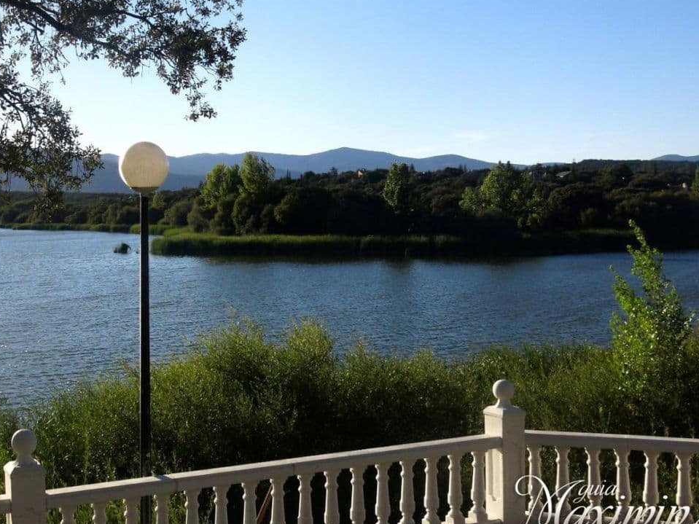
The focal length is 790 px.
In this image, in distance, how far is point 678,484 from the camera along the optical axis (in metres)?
5.56

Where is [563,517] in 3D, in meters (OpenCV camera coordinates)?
(1.47, 1.76, 5.56)

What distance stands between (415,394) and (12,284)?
29.4m

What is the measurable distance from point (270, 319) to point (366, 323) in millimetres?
3274

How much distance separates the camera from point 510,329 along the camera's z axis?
1006 inches

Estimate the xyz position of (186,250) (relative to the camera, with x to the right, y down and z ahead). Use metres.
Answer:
(-10.85, -0.78, 52.65)

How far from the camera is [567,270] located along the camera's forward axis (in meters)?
42.7

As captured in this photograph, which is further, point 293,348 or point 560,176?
point 560,176

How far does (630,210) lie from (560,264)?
333 inches

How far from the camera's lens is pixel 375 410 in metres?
11.1

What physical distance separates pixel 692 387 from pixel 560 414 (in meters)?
1.87

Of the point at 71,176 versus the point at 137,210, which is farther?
the point at 137,210

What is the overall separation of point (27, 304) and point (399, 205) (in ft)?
110

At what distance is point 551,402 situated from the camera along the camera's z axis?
1188 centimetres

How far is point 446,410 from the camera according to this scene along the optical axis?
38.3 ft

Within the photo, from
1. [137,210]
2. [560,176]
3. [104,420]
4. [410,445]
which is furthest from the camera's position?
[560,176]

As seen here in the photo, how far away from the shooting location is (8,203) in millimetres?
7359

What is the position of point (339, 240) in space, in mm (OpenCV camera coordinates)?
(-699, -1480, 53718)

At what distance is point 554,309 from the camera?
30.1 m

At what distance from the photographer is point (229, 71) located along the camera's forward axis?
7913 millimetres

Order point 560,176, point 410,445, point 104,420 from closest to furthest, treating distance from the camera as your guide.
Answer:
point 410,445, point 104,420, point 560,176

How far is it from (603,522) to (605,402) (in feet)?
21.0
